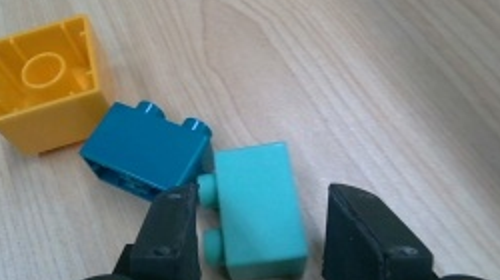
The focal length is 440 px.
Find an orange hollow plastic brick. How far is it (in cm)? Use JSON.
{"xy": [49, 77], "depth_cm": 12.9}
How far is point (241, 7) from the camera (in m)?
0.157
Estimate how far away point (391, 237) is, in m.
0.071
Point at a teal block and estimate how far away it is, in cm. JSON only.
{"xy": [259, 245], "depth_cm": 8.8}
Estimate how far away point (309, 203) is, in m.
0.121
